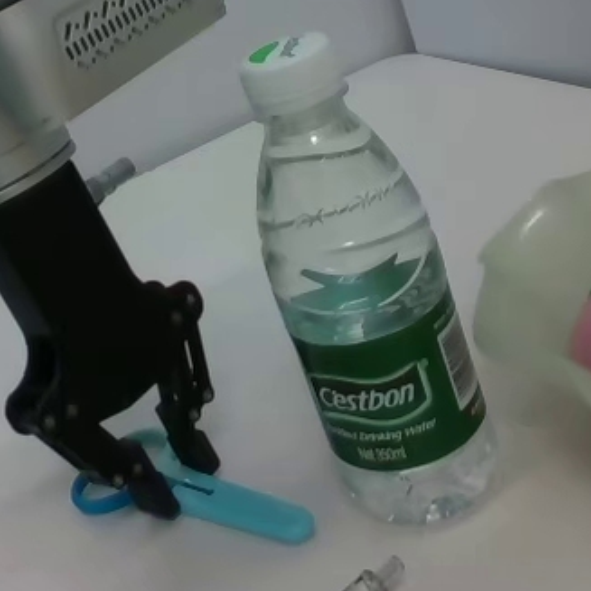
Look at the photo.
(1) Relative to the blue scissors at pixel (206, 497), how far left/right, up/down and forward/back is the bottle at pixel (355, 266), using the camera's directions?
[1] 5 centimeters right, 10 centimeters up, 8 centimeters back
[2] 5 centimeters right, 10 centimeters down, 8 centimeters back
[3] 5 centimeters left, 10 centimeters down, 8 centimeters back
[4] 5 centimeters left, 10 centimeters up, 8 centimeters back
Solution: [1] 5 centimeters right, 10 centimeters up, 8 centimeters back
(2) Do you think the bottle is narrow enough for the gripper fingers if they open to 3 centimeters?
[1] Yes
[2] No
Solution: [2] No
